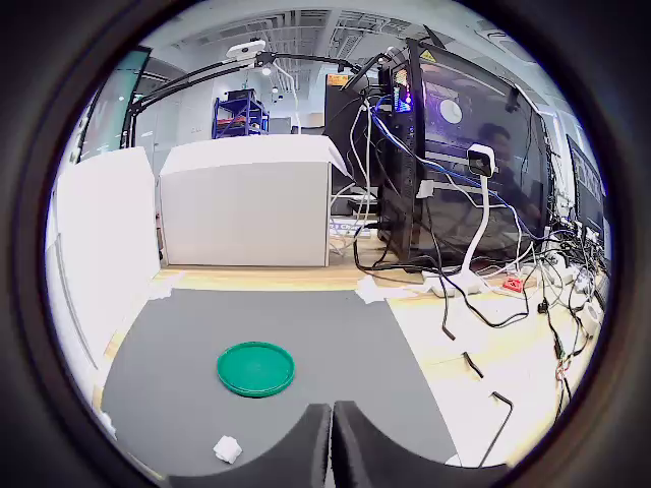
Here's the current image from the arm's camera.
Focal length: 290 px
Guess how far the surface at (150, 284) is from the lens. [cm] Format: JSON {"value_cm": 42.8}
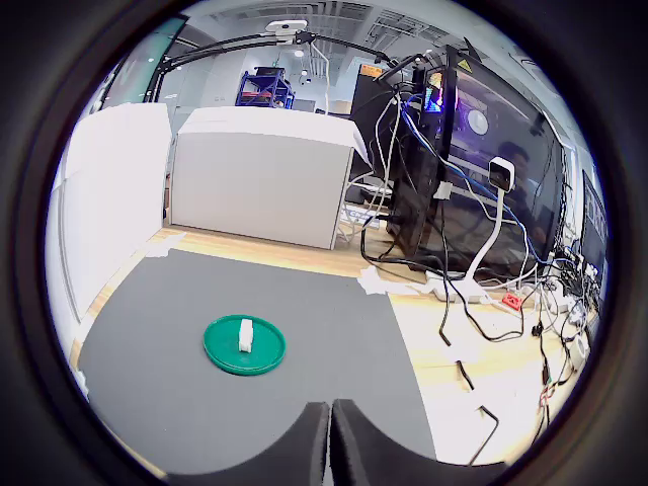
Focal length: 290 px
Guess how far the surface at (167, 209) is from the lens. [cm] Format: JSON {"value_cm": 53.4}
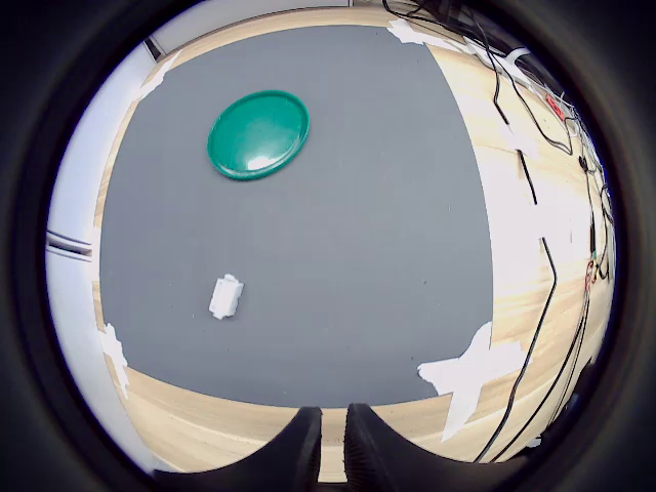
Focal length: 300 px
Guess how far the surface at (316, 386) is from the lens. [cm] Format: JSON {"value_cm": 18.6}
